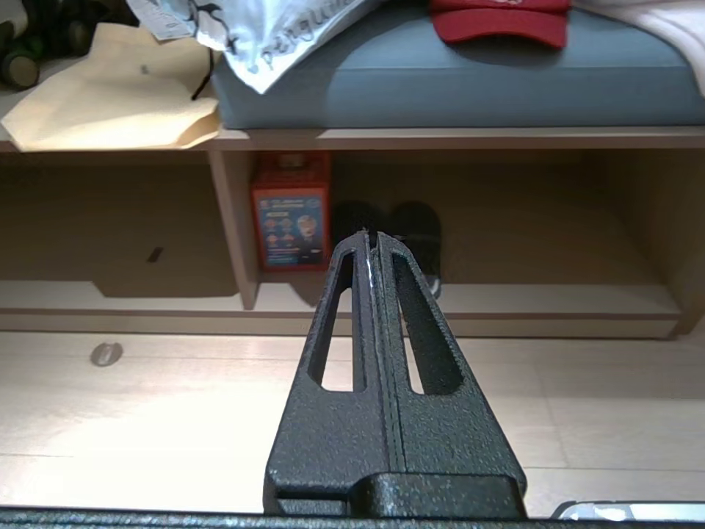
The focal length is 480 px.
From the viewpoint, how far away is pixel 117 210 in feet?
3.58

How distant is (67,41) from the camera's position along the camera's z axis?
2.780ft

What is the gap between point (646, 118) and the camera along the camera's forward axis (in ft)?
2.14

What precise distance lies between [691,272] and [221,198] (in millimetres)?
815

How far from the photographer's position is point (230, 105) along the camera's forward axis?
2.084ft

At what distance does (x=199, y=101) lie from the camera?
26.67 inches

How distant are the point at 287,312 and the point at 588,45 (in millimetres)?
621

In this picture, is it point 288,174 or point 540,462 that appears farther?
point 288,174

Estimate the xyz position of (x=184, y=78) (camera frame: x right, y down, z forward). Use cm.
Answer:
(-27.6, -30.5, 77.6)

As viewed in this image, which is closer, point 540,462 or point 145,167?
point 540,462

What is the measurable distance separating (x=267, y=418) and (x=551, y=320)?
54.4cm

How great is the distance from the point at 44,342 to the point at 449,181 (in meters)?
0.95

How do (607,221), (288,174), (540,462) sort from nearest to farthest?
(540,462), (288,174), (607,221)

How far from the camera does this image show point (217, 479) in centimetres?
73.4

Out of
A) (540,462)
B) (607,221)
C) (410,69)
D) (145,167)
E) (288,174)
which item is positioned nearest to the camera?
(410,69)

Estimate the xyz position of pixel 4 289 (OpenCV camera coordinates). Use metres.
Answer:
(-0.700, 0.049, 0.921)

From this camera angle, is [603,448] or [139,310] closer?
[603,448]

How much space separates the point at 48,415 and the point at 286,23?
75.4 centimetres

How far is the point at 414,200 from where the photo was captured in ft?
3.60

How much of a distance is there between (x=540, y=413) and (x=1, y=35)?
3.481 feet

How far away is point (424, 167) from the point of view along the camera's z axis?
3.956 ft

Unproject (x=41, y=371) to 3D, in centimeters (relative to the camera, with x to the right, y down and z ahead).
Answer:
(-58.6, 20.1, 86.7)

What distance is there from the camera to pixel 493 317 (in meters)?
0.90
